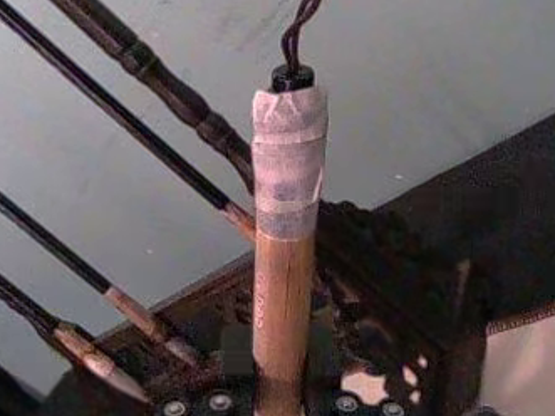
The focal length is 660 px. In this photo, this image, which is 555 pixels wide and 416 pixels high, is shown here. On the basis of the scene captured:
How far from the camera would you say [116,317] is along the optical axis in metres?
0.809

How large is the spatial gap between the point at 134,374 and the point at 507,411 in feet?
0.807

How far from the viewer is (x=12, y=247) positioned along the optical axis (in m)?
0.784

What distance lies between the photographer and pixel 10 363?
41.10 inches

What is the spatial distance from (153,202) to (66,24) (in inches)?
7.46

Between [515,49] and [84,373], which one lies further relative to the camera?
[84,373]

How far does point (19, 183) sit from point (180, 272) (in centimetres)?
19.1

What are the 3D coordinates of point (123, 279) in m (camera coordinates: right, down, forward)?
(-0.171, 0.077, 0.734)

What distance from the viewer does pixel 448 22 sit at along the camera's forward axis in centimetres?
38.6

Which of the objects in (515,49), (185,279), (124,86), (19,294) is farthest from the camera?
(185,279)

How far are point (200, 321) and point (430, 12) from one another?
0.222 meters

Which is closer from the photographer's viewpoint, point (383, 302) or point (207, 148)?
point (383, 302)

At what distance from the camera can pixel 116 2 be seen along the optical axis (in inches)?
18.07

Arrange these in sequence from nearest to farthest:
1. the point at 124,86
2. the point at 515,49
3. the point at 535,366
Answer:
1. the point at 535,366
2. the point at 515,49
3. the point at 124,86

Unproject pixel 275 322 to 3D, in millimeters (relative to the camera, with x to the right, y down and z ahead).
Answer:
(-1, 24, 145)

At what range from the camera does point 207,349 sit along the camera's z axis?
1.273 ft

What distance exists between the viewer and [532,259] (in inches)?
12.96

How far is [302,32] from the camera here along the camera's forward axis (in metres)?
0.425

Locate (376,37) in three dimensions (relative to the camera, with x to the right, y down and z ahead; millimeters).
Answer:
(62, -107, 410)

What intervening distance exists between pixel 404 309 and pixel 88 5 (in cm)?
18.1

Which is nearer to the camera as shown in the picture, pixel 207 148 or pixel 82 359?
pixel 82 359

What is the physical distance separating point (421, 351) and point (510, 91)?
0.192 metres

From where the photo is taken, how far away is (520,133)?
417 millimetres
